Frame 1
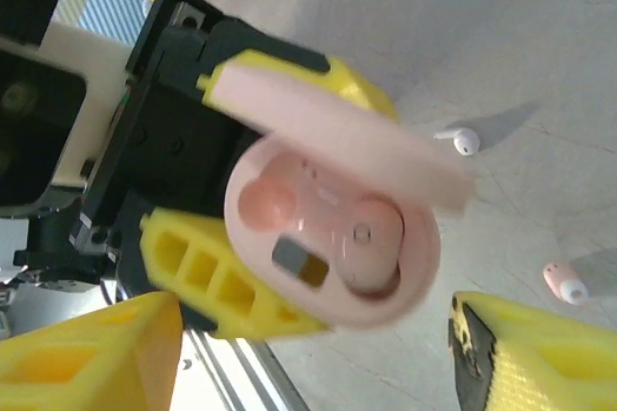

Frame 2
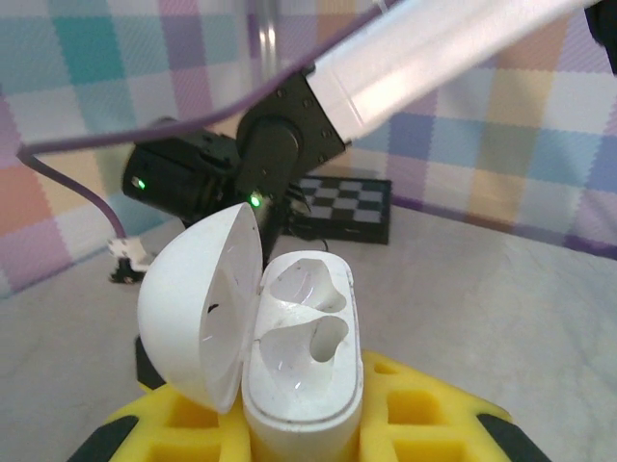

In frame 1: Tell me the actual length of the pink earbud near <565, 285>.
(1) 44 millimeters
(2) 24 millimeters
(2) 24 millimeters
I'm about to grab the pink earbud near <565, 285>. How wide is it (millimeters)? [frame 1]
15 millimeters.
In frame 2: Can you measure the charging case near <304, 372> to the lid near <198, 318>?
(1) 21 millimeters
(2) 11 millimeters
(1) 21 millimeters
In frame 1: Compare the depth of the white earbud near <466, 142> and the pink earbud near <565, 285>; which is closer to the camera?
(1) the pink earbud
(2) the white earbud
(1) the pink earbud
